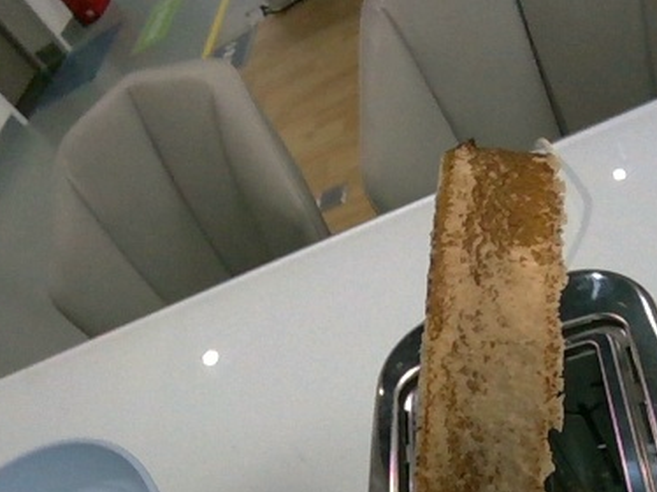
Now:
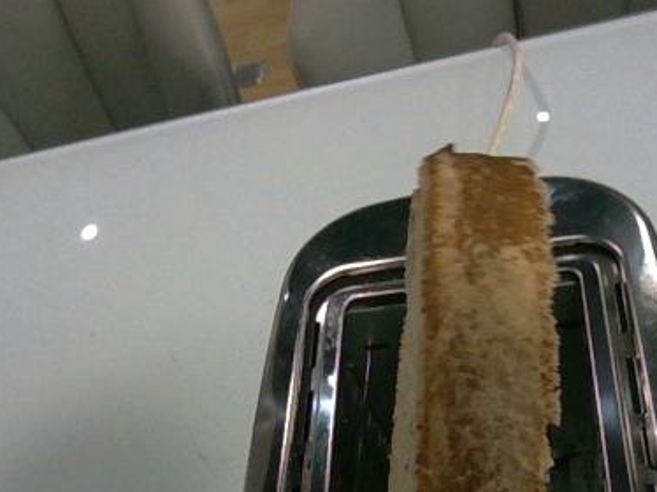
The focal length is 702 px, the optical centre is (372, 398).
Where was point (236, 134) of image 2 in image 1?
[328, 263]
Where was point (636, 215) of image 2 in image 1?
[638, 290]
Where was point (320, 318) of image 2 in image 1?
[408, 407]
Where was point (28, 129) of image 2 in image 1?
[162, 286]
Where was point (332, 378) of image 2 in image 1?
hidden
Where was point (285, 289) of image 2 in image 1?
[379, 386]
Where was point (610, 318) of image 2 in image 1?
[623, 374]
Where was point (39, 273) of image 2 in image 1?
[185, 403]
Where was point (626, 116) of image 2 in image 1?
out of view
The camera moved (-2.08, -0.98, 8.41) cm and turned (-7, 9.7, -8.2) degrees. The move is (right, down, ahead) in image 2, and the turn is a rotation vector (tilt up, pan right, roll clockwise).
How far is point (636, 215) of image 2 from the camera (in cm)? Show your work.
Same point in image 1: (638, 290)
Lens distortion: small
With the camera's turn undone = (638, 290) rotated by (7, -9.7, 8.2) degrees = (532, 238)
Parallax in x = 532 - 636 = -104 px
Pixels from centre = 532 - 372 = 160 px
Depth = (focal length · move right - pixels from centre · move ahead) / parallax = (702 · (-2.08) - 160 · 8.41) / (-104) = (-1460.16 - 1345.6) / (-104) = -2805.76 / (-104) = 27.0 cm
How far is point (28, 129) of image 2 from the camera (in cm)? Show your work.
Same point in image 1: (162, 286)
Lens distortion: small
With the camera's turn undone = (162, 286) rotated by (7, -9.7, 8.2) degrees = (42, 144)
Parallax in y = 144 - 129 = 15 px
Pixels from centre = 144 - 398 = -254 px
Depth = (focal length · move down - pixels from centre · move ahead) / parallax = (702 · (-0.98) - (-254) · 8.41) / 15 = (-687.96 - (-2136.14)) / 15 = 1448.18 / 15 = 96.5 cm
